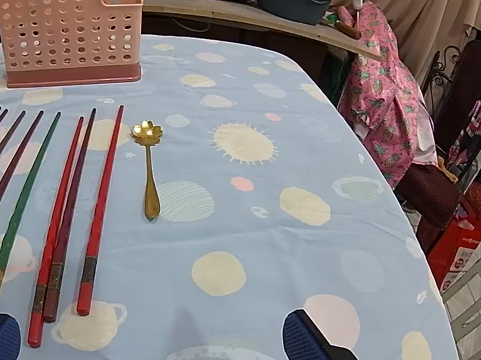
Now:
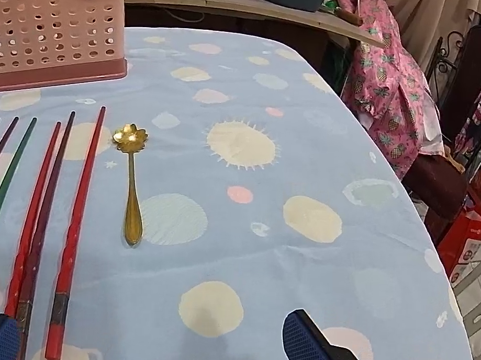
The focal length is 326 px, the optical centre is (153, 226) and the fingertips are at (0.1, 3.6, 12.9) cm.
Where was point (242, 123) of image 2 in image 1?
[244, 125]
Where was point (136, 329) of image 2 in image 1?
[155, 288]
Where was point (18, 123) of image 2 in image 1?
[43, 116]
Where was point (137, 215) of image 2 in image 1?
[155, 197]
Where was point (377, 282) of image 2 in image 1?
[361, 262]
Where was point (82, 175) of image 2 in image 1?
[105, 162]
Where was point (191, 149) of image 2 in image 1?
[200, 145]
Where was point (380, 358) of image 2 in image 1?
[366, 326]
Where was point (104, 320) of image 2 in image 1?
[128, 280]
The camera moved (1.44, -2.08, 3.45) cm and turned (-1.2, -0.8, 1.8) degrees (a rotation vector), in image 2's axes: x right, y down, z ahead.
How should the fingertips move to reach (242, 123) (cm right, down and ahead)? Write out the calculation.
Same point in image 1: (244, 125)
Lens distortion: small
Corrected for the turn = (244, 125) rotated by (1.2, 0.8, -1.8) degrees = (246, 114)
Disparity in y = 114 − 123 = -9 px, too small to triangulate
Estimated depth ≈ 29.4 cm
Right of the camera ≈ 8.5 cm
Down from the camera ≈ -10.0 cm
From the fingertips = (right, down, depth) − fingertips = (8.5, -10.0, 29.4) − (0.1, 3.6, 12.9) = (8.4, -13.6, 16.5) cm
Would closing now pinch that exact spot? no
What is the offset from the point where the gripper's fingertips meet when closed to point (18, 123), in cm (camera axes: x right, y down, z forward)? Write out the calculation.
Same point in image 1: (43, 116)
Lens distortion: too large to triangulate
Estimated depth ≈ 29.6 cm
Right of the camera ≈ -13.6 cm
Down from the camera ≈ -10.5 cm
From the fingertips = (right, down, depth) − fingertips = (-13.6, -10.5, 29.6) − (0.1, 3.6, 12.9) = (-13.7, -14.1, 16.7) cm
Would closing now pinch that exact spot? no
